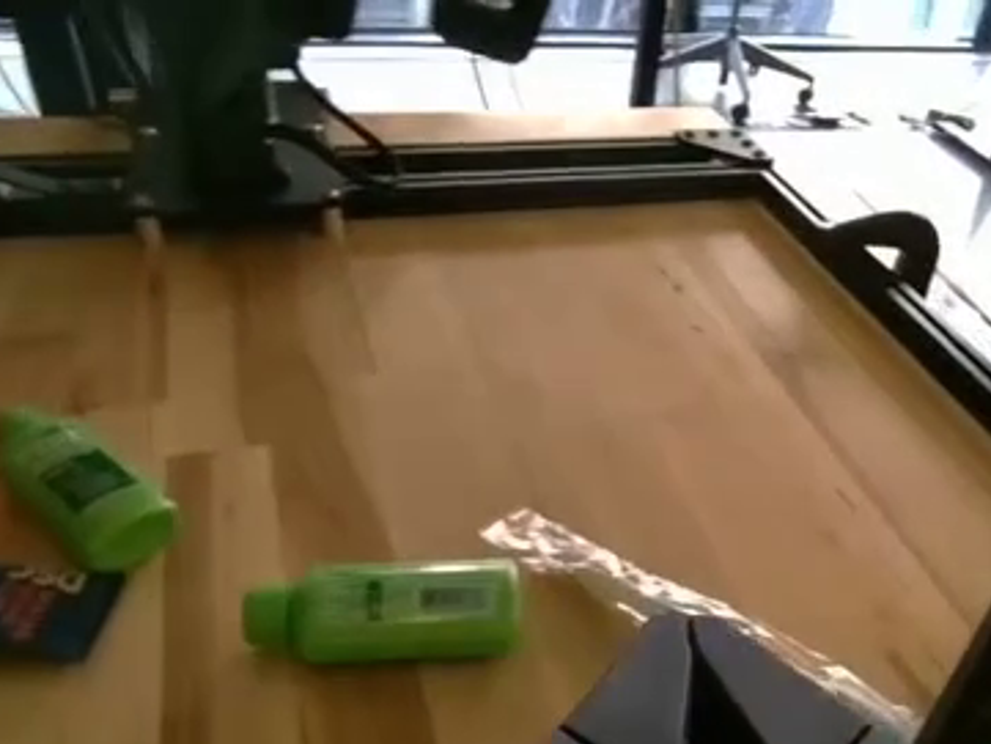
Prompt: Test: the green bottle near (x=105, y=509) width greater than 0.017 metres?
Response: yes

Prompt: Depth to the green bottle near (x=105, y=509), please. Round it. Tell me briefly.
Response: The green bottle near (x=105, y=509) appears at a camera distance of 0.33 metres.

